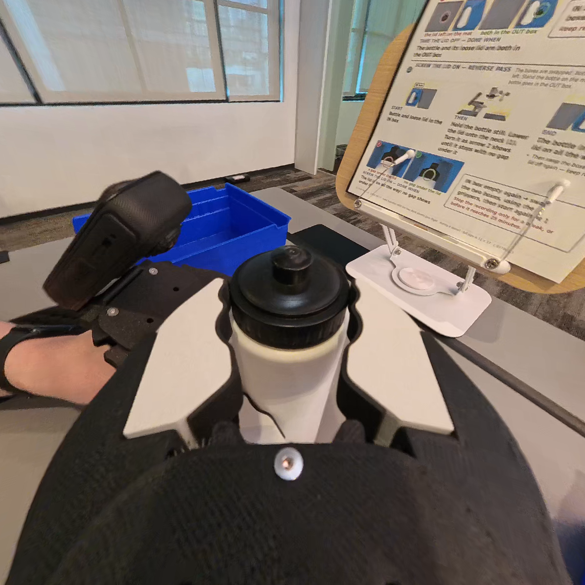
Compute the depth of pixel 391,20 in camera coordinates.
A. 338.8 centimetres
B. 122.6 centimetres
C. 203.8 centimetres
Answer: A
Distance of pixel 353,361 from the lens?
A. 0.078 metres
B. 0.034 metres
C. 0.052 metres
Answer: A
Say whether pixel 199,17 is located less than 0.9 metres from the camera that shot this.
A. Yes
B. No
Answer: B
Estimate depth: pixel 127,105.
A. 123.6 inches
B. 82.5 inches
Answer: B
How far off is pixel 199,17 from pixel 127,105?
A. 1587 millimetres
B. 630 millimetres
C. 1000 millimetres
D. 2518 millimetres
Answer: C
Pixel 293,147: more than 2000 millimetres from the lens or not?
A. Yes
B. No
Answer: A
